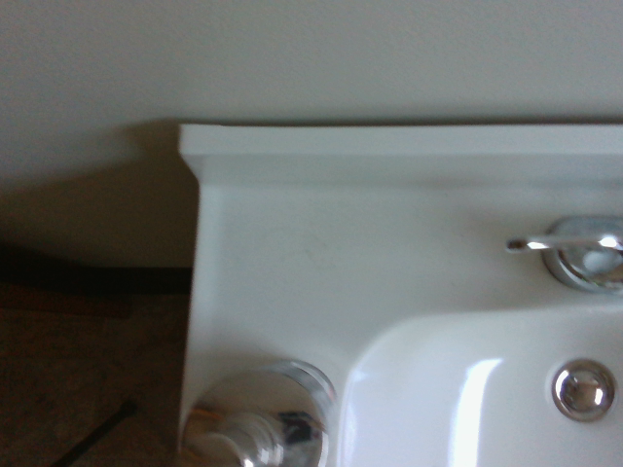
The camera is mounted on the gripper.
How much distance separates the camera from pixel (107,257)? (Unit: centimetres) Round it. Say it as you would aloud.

Ninety-five centimetres

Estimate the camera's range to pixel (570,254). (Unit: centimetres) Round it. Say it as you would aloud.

Thirty-seven centimetres

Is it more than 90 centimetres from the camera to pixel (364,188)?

No

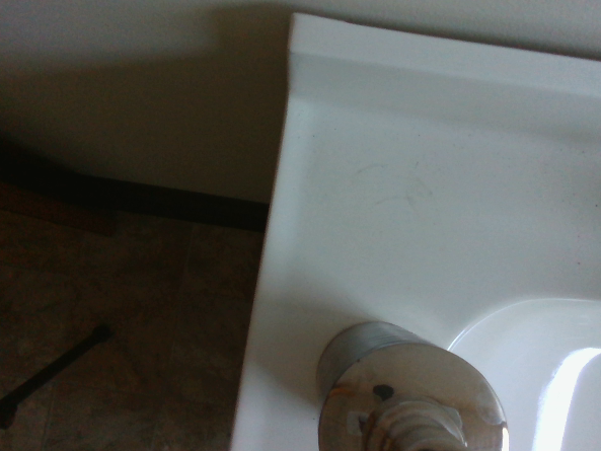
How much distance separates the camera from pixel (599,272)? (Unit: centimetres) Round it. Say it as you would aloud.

Thirty-four centimetres

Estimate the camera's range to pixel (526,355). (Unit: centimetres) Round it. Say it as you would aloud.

Thirty-four centimetres

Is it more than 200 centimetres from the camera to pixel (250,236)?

No

